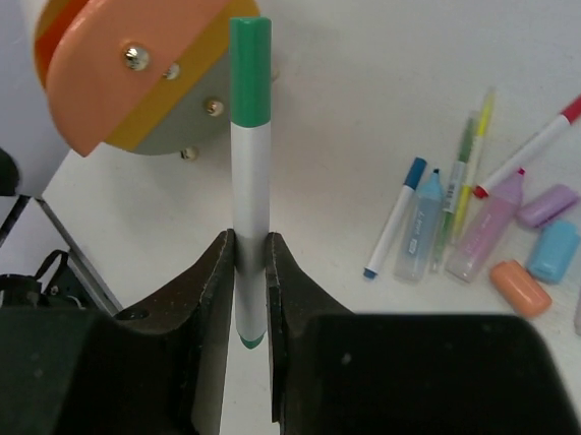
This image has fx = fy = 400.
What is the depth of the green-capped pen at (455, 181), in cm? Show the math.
Physical size ≈ 15.2 cm
Opposite edges: (434, 271), (472, 114)
Size in the image = √((472 − 434)² + (271 − 114)²) = 162 px
Depth = focal length × physical size ÷ size in the image = 400 × 15.2 ÷ 162 = 37.5 cm
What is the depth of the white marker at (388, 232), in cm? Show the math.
Physical size ≈ 12.3 cm
Opposite edges: (369, 277), (422, 159)
Size in the image = √((422 − 369)² + (277 − 159)²) = 129 px
Depth = focal length × physical size ÷ size in the image = 400 × 12.3 ÷ 129 = 38.1 cm
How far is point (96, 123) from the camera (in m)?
0.351
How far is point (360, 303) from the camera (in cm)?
36.9
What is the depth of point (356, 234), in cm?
39.3
